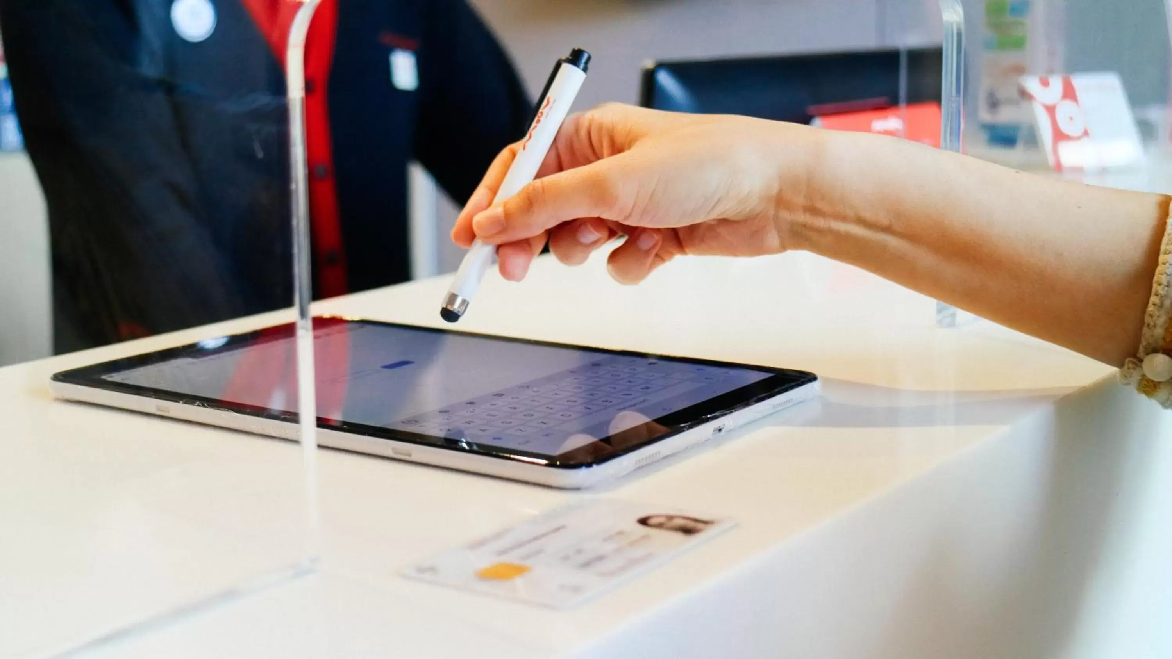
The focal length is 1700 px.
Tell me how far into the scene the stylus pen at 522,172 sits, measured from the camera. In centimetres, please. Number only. 62.1
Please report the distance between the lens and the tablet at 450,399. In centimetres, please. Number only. 54.8
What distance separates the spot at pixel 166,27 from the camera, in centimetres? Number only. 54.3
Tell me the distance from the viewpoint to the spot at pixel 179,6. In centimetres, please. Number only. 53.2
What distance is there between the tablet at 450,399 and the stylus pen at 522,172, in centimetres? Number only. 11.0
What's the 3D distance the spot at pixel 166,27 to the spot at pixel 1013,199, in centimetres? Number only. 28.9
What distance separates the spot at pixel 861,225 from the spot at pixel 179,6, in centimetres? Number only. 24.4
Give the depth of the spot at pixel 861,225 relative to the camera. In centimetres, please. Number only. 60.1
